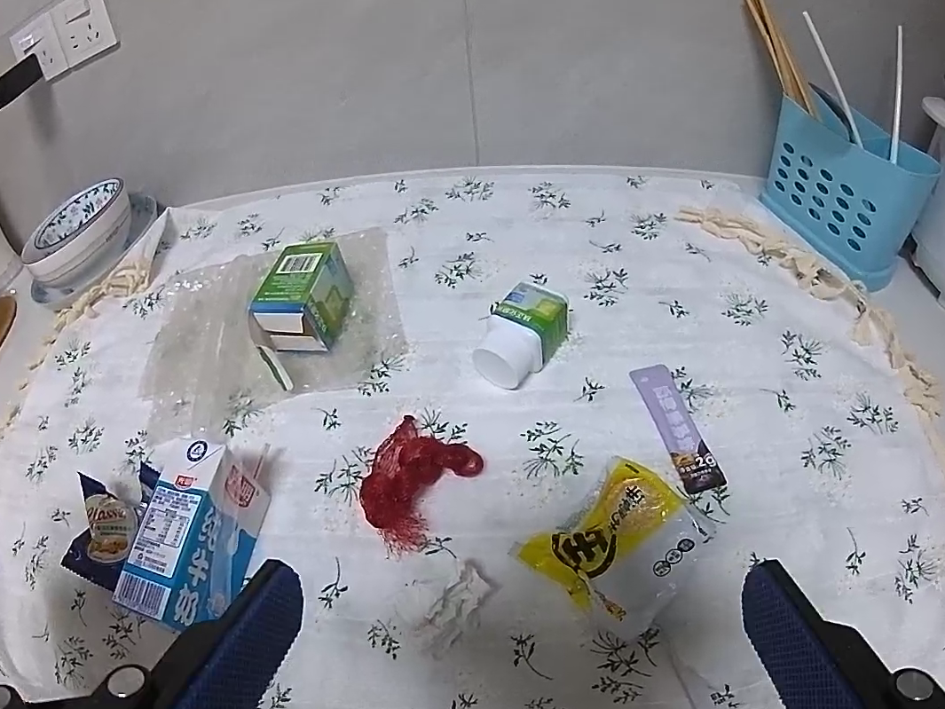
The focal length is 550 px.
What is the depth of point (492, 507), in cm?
32.3
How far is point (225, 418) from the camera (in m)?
0.365
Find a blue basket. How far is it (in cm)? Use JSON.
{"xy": [846, 200], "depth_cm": 39.2}
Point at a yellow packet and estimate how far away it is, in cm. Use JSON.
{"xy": [625, 553], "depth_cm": 29.7}
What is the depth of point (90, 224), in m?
0.409
